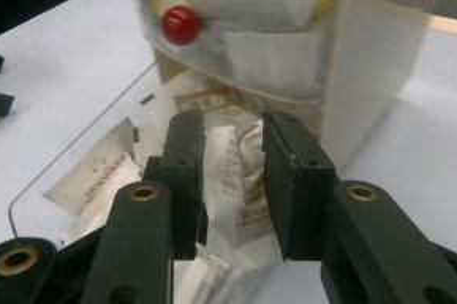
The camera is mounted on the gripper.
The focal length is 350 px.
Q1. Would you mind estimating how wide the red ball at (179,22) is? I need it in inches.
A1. 0.6 in

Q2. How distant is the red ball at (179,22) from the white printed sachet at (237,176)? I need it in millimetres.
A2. 79 mm

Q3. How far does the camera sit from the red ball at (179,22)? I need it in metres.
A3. 0.145 m

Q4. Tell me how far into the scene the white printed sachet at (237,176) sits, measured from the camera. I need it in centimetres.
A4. 9.1 cm

